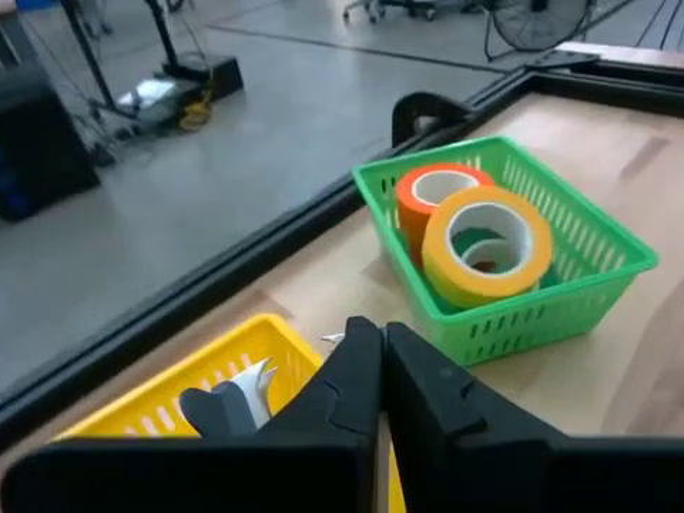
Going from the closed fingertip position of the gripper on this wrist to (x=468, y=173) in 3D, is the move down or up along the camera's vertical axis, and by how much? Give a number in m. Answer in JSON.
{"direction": "up", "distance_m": 0.074}

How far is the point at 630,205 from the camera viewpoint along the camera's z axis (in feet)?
1.11

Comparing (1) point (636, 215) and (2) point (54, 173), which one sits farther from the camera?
(2) point (54, 173)

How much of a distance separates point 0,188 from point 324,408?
2345 mm

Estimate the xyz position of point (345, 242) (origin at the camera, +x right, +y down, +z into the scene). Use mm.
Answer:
(3, -10, 348)

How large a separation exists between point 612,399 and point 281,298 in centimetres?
19.8

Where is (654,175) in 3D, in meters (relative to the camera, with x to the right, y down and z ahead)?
(0.247, -0.063, 0.362)

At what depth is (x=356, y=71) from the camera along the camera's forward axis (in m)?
2.95

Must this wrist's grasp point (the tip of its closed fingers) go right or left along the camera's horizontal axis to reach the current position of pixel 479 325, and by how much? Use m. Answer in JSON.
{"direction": "right", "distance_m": 0.055}

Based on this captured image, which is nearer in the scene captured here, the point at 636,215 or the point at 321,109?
the point at 636,215

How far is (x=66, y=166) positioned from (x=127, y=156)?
0.37 meters

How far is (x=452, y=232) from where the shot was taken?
0.24 m

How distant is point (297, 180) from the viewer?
1988 mm

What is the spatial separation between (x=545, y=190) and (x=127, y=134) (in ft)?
8.52

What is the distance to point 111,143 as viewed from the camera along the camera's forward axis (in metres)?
2.42

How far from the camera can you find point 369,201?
283 mm

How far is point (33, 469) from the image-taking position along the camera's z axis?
0.116ft

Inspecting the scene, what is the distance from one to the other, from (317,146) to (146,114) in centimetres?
93.4

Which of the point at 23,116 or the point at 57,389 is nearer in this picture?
the point at 57,389

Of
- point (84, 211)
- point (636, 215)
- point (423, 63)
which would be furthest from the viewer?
point (423, 63)

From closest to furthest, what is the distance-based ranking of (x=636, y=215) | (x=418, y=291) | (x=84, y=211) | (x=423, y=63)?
(x=418, y=291)
(x=636, y=215)
(x=84, y=211)
(x=423, y=63)

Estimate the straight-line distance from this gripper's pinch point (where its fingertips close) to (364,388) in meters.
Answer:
0.04

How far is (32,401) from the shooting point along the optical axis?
25.1 cm

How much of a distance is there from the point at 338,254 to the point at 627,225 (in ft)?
0.67

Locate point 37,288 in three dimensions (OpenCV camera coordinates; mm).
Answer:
(-1086, 114, 1624)

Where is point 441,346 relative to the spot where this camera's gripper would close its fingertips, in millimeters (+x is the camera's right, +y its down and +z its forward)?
(40, 25, 119)

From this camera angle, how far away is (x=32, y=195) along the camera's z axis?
1997 mm
